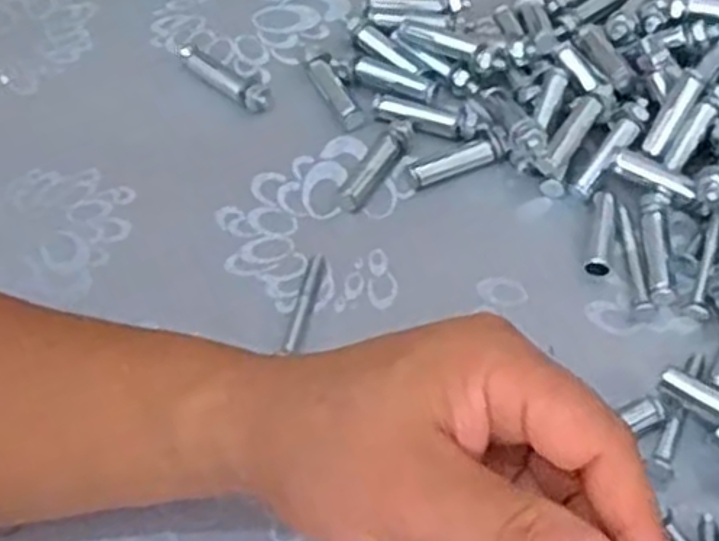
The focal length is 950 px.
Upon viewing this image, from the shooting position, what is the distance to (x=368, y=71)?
1.530 feet

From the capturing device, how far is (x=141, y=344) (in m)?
0.320

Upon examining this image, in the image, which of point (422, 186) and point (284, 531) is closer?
point (284, 531)

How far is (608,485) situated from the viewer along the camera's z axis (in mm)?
263

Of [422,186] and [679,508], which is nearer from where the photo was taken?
[679,508]

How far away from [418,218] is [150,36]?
0.181 meters

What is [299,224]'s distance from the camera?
43.3 centimetres

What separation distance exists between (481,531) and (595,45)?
0.947ft

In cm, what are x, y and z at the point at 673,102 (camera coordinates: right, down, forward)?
(14.3, -7.7, 42.8)

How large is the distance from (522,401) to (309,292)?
6.40 inches

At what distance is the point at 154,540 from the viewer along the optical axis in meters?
0.363

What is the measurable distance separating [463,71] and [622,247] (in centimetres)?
11.5

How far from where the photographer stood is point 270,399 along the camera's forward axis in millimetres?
290

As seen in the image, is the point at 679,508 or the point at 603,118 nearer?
the point at 679,508

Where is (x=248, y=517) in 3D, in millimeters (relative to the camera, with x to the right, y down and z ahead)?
(-42, 92, 367)

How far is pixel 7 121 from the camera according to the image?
471 mm

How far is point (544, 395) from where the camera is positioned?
0.266 metres

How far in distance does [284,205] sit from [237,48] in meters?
0.102

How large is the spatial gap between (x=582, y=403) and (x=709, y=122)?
0.697 feet

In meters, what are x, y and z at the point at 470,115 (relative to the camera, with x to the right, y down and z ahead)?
(0.054, -0.075, 0.454)

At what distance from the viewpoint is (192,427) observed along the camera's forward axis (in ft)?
0.981
